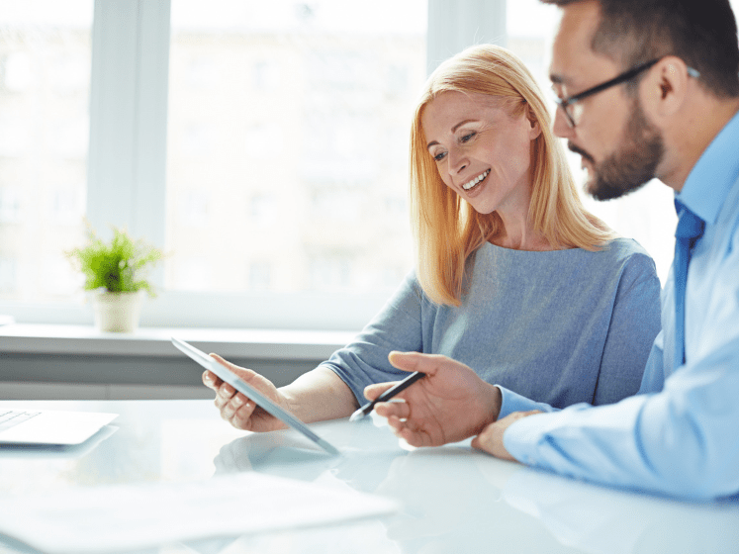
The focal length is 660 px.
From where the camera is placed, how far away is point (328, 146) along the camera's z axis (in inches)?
87.5

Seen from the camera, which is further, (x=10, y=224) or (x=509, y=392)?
(x=10, y=224)

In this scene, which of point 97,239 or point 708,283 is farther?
point 97,239

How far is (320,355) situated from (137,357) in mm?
530

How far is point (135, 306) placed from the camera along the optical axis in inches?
77.0

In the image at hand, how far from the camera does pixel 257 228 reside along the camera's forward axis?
2206mm

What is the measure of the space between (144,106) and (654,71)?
1.76 metres

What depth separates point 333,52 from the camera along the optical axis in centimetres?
222

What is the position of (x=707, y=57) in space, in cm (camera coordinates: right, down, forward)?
(43, -28, 84)

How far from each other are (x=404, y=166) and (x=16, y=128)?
4.33 ft

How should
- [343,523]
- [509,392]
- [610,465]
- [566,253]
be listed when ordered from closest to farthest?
[343,523] < [610,465] < [509,392] < [566,253]

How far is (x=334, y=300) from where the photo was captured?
2.20 metres

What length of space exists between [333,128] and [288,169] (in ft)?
0.68

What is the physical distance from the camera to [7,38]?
2214 mm

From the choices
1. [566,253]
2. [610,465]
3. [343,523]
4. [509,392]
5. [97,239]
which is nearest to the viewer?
[343,523]

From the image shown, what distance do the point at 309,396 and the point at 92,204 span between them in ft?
4.45

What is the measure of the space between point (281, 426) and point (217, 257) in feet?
4.08

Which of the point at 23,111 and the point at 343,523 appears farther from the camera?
the point at 23,111

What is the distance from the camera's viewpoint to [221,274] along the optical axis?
2.22 meters

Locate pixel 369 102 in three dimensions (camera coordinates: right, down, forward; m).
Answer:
(0.00, -0.59, 2.23)

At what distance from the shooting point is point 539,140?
4.74ft

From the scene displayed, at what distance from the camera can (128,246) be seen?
1.93 metres

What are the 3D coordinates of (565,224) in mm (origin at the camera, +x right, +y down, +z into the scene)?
(426, -115, 1434)
